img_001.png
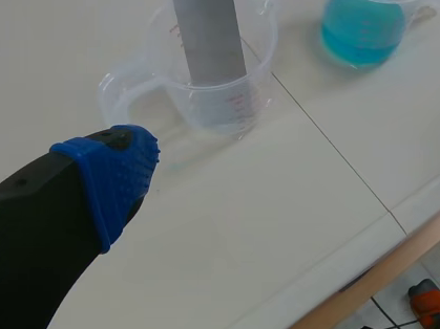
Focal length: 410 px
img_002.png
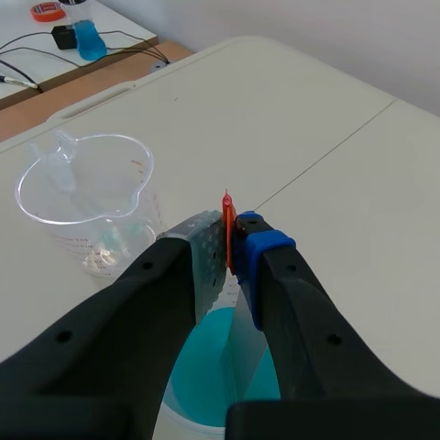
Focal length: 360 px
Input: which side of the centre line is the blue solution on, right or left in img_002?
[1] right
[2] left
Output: [2] left
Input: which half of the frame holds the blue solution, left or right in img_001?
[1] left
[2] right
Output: [2] right
